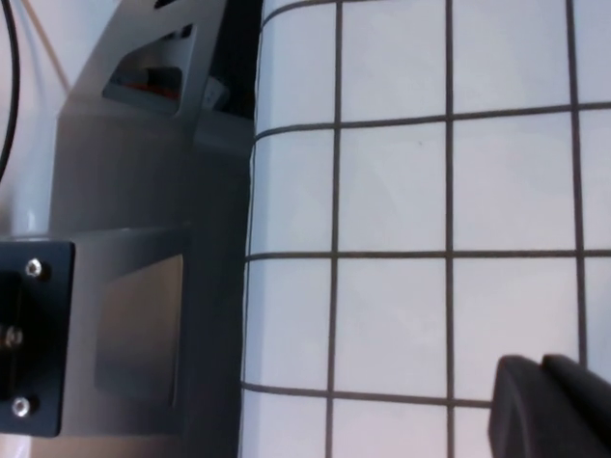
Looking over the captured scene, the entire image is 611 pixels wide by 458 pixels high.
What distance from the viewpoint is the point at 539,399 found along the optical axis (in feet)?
0.311

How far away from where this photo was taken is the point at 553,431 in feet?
0.283

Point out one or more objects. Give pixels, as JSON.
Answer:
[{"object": "grey metal housing", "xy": [122, 248]}]

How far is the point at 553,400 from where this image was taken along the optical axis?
0.095m

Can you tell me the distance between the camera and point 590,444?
0.276 ft

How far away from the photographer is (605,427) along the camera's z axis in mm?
90

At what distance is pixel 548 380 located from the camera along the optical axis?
10.2cm

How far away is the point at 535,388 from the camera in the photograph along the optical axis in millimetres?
98
